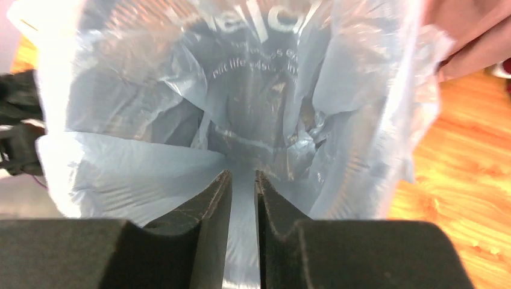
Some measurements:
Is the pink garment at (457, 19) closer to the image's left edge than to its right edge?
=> no
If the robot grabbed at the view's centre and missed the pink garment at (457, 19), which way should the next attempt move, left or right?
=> right
